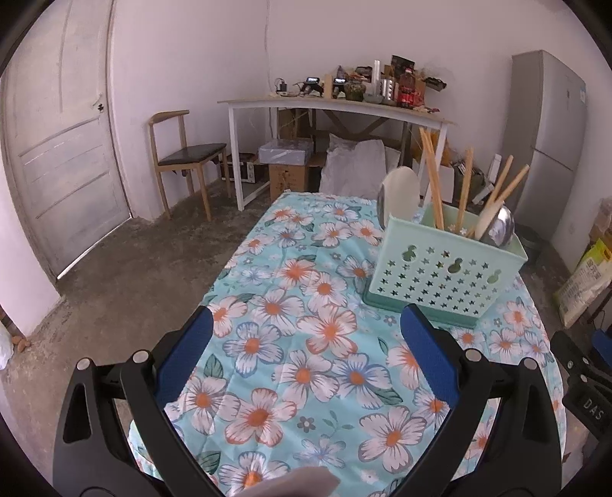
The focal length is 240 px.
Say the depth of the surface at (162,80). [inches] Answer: About 41.4 inches
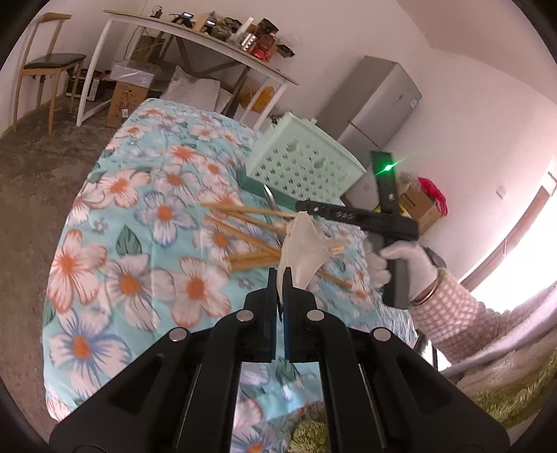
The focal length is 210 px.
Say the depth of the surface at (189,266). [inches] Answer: About 7.2 inches
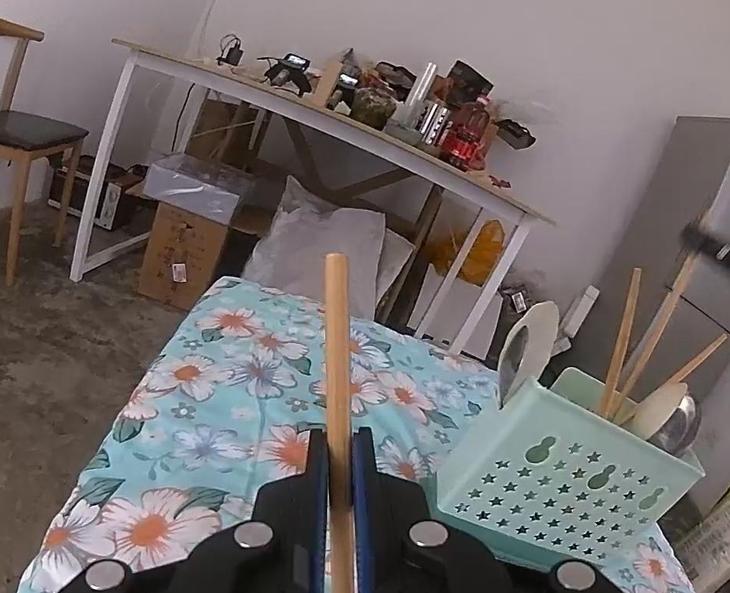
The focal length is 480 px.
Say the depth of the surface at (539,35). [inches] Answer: About 80.1 inches
